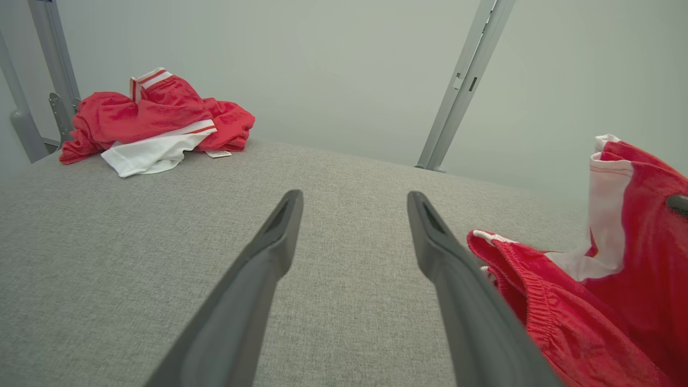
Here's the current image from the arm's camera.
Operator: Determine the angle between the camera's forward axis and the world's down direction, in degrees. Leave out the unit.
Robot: 54
